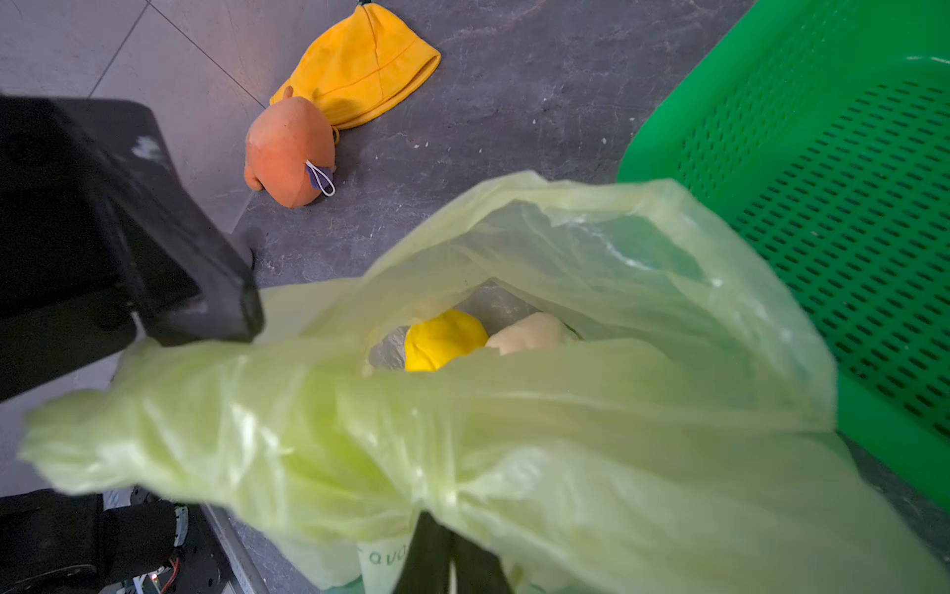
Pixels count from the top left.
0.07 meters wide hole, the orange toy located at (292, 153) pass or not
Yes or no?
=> no
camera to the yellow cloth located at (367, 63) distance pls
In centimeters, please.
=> 44.7 centimeters
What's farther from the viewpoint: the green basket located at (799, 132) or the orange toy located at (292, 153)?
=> the orange toy
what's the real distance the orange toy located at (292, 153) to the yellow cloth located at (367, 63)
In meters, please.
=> 0.178 meters
